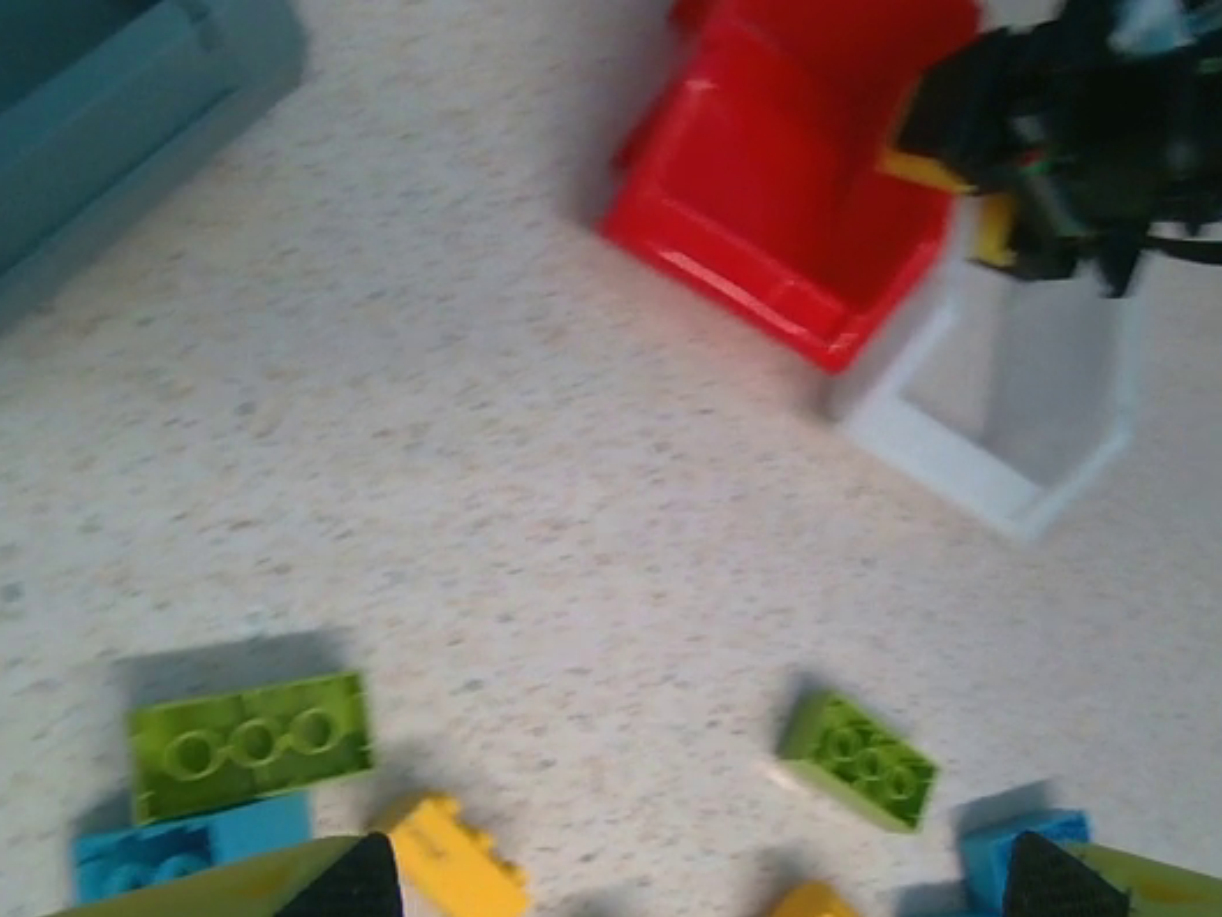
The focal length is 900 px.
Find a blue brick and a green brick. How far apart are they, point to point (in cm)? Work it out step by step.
Blue brick: at (119, 862), depth ≈ 24.2 cm
Green brick: at (207, 753), depth ≈ 25.2 cm
Gap across the image ≈ 3.3 cm
Depth gap = 25.2 − 24.2 = 1.0 cm
Distance = √(gap across the image² + depth gap²) = √(3.3² + 1.0²) = 3.4 cm
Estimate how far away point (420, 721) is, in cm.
30.2
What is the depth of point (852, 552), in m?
0.409
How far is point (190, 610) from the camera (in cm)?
27.5
